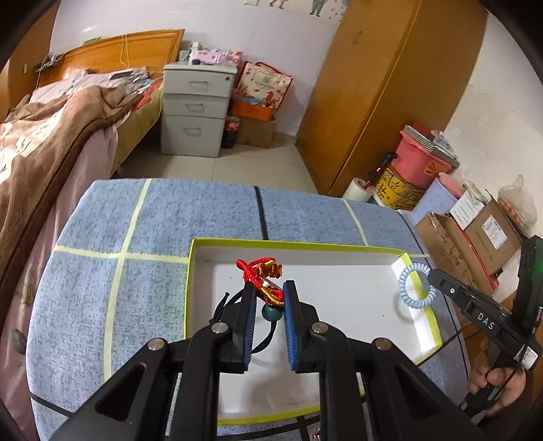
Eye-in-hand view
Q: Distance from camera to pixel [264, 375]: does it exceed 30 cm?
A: no
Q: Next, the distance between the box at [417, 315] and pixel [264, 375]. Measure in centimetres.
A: 21.3 cm
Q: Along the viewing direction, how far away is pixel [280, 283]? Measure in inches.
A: 8.0 in
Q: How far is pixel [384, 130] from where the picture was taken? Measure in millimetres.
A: 808 mm
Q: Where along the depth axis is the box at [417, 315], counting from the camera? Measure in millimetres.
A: 209 mm
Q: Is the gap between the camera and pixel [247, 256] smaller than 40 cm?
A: yes
